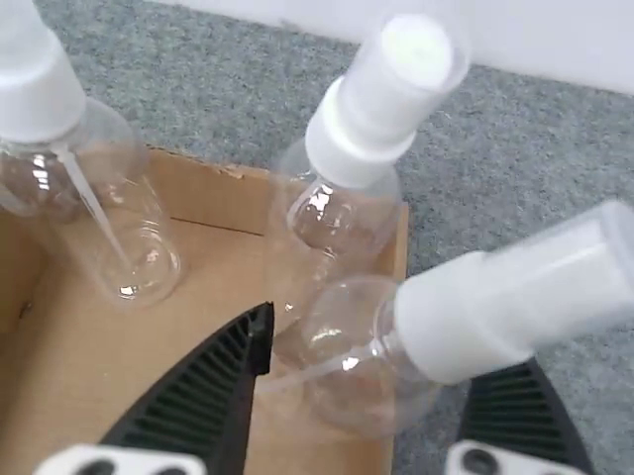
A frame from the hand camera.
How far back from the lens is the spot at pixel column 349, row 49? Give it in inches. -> 15.3
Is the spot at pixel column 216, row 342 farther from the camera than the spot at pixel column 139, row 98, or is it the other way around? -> spot at pixel column 139, row 98
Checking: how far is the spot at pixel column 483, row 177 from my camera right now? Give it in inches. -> 13.8
